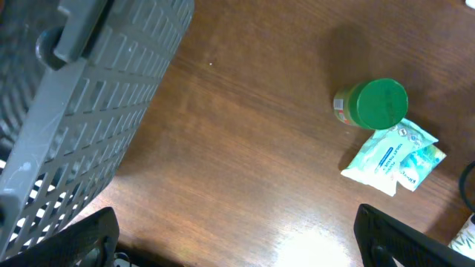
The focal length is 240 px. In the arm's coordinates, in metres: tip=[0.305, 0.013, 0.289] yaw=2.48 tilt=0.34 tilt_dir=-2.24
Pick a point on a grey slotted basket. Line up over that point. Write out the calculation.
Grey slotted basket: pixel (73, 137)
Going straight down, the gripper lands at: (237, 134)
Error right in the image: about -0.127 m
Error up in the image: about 0.019 m
Image right, in the arm's axes = (cos(yaw), sin(yaw)) = (cos(2.48), sin(2.48)) = (-0.789, 0.614)
Image up, in the arm's axes = (-sin(yaw), cos(yaw)) = (-0.614, -0.789)
Move = error right * image right + error up * image up = -0.127 * (-0.789, 0.614) + 0.019 * (-0.614, -0.789) = (0.089, -0.093) m
Goal = tip + move = (0.305, 0.013) + (0.089, -0.093) = (0.394, -0.080) m
Distance to move = sqrt(0.089^2 + (-0.093)^2) = 0.129 m
Already lined up (within 0.02 m)? 0.129 >= 0.02, so no
